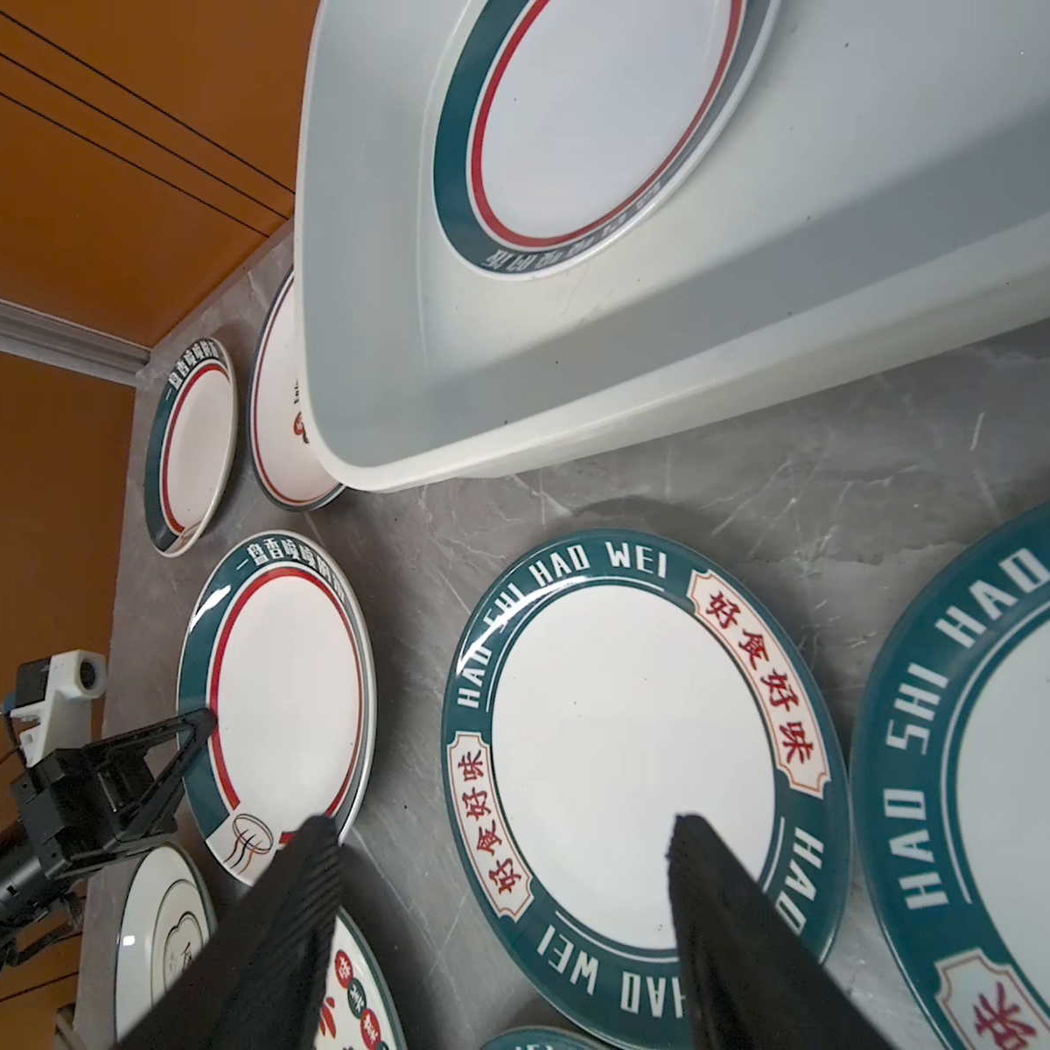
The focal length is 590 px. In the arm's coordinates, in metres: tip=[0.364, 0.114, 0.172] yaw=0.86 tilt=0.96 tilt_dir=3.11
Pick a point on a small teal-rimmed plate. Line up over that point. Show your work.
Small teal-rimmed plate: at (593, 96)
Where the gripper would land: (783, 741)
Offset right in the picture ≈ -0.059 m
Offset up in the picture ≈ 0.288 m
Picture right, in the arm's axes = (cos(yaw), sin(yaw)) = (cos(0.86), sin(0.86)) = (0.652, 0.758)
Picture up, in the arm's axes = (-sin(yaw), cos(yaw)) = (-0.758, 0.652)
Move = offset right * picture right + offset up * picture up = -0.059 * (0.652, 0.758) + 0.288 * (-0.758, 0.652) = (-0.257, 0.143) m
New position = tip + move = (0.364, 0.114) + (-0.257, 0.143) = (0.107, 0.257) m
Distance to move = sqrt((-0.257)^2 + 0.143^2) = 0.294 m
Lined up before the move (within 0.02 m)? 0.294 >= 0.02, so no
